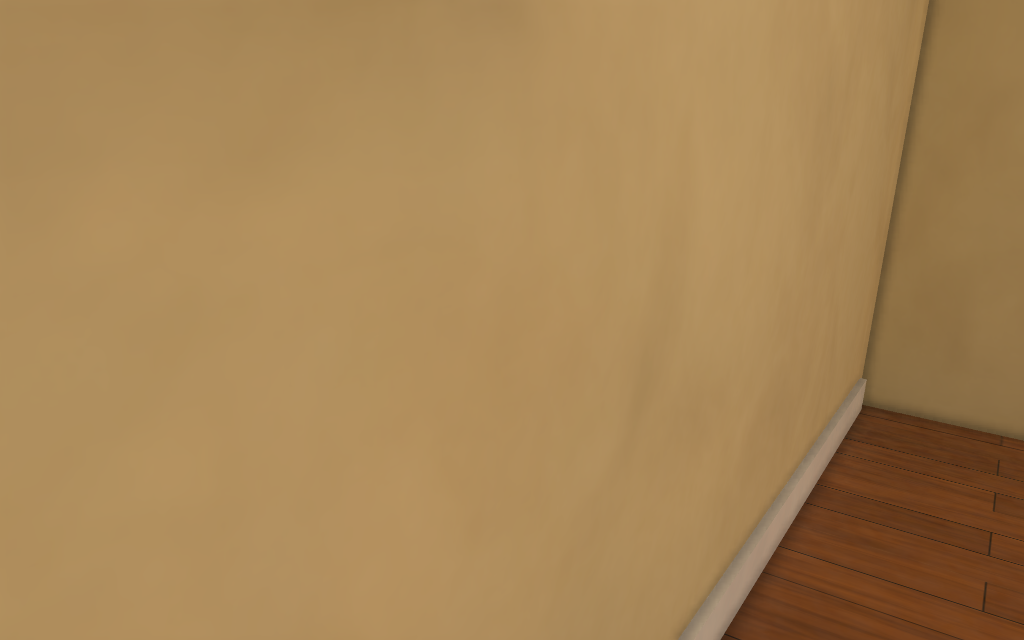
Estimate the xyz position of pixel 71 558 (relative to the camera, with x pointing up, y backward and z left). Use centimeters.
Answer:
(-10.2, -34.6, 18.8)

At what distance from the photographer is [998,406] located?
2.373 metres

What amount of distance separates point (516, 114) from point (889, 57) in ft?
5.365

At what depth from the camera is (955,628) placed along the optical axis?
4.799 feet

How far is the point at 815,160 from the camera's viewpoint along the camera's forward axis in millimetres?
1423

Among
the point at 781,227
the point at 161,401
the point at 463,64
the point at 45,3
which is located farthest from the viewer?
the point at 781,227

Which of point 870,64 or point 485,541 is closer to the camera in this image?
point 485,541

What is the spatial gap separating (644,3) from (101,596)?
62.0cm

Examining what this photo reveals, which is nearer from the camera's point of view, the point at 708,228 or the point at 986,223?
the point at 708,228

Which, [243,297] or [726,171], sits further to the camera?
[726,171]

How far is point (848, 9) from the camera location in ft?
4.670

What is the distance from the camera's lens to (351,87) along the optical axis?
0.435 meters

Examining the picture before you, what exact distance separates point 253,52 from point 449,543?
38.0 centimetres

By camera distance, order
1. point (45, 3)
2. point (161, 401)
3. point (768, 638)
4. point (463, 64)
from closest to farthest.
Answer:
point (45, 3)
point (161, 401)
point (463, 64)
point (768, 638)

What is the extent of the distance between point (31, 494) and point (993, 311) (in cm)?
255.4

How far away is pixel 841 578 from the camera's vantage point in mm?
1601

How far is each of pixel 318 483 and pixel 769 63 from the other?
2.875ft

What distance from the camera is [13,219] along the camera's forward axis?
0.301m

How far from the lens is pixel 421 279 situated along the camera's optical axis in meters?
0.519

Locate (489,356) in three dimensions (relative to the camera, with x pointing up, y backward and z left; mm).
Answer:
(-27, -608, 17)

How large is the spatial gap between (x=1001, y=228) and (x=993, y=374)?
1.394 ft

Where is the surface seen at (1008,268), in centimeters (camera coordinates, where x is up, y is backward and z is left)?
(14.5, -229.2, -140.3)

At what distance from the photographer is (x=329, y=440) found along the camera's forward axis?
47.3 centimetres
